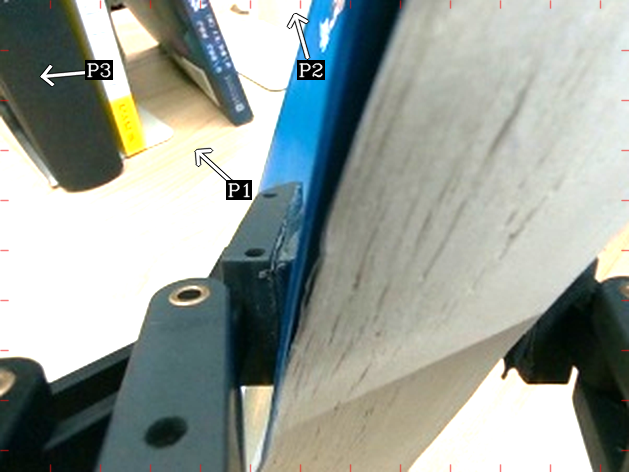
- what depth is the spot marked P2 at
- about 16.7 in
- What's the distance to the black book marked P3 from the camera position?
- about 9.2 in
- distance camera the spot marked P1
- about 12.2 in
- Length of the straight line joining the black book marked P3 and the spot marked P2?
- about 10.1 in
